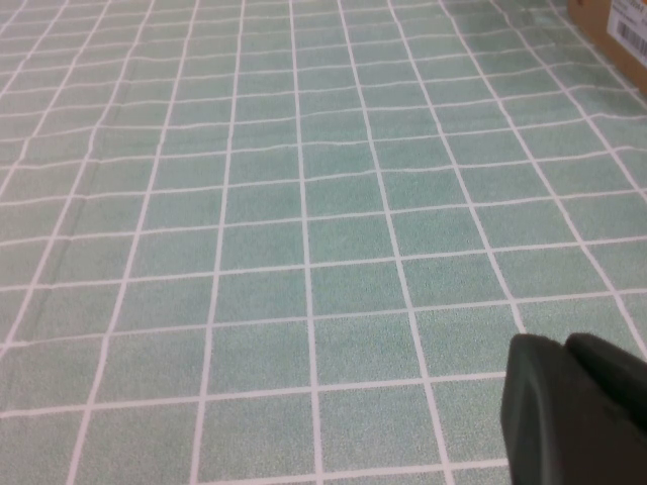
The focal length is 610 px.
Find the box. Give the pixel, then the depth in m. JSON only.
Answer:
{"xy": [617, 24], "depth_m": 0.471}

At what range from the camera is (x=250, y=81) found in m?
0.51

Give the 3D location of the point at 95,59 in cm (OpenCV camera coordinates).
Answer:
(-20.6, -17.6, 56.5)

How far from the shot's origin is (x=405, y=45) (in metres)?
0.54

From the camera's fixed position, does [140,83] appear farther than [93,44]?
No

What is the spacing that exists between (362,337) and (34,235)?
214mm

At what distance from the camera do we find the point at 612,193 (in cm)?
36.5

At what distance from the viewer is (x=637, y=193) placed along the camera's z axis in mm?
364

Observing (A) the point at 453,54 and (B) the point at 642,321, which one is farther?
(A) the point at 453,54

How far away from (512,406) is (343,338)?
0.615 feet

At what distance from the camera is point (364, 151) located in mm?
419

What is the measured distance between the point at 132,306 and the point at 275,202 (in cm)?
11.0

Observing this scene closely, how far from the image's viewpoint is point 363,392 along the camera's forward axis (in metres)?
0.27

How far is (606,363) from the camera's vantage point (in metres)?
0.09

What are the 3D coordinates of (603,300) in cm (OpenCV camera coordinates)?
(13.9, 2.5, 30.2)

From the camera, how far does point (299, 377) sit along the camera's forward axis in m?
0.28

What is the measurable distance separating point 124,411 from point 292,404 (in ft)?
0.24

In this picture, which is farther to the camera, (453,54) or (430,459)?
(453,54)
